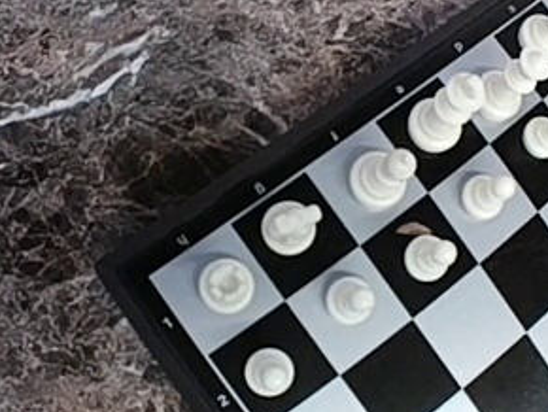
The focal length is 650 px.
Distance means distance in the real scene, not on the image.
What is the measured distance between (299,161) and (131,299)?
0.074 metres

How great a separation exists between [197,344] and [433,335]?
81 millimetres

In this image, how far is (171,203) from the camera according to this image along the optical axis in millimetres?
235

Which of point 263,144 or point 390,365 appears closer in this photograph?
point 390,365

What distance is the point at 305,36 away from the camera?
251 millimetres

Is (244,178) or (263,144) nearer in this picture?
(244,178)

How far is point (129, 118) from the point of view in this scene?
23.9 centimetres

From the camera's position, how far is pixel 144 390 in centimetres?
22.3

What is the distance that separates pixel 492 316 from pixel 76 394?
15.1 cm

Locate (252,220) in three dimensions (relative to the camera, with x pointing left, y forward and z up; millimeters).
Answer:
(7, 219, -5)

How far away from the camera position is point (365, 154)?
22.6cm

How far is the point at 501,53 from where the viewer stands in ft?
0.783

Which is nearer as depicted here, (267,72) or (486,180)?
(486,180)

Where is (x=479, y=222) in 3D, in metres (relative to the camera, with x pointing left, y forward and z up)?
(-0.074, 0.227, -0.006)

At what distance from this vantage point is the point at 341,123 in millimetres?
228

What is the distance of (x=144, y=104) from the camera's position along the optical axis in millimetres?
240

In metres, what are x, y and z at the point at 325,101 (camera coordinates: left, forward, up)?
(-0.020, 0.247, 0.040)

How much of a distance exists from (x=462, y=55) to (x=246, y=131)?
0.088 m

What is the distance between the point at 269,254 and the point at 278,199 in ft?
0.062

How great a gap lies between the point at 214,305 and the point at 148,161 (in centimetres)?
6.2

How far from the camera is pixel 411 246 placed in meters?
0.220
